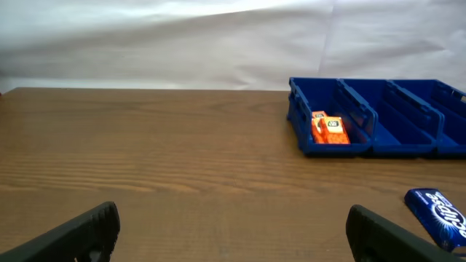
| the orange box at (332, 127) left-right offset from the fingertips | 15.3 cm right |
| sideways offset of the blue plastic three-bin tray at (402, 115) from fingertips | 28.7 cm right |
| the blue plastic three-bin tray offset from fingertips along pointing direction | 33.1 cm |
| fingertip plane to the orange box at (332, 127) | 28.8 cm |
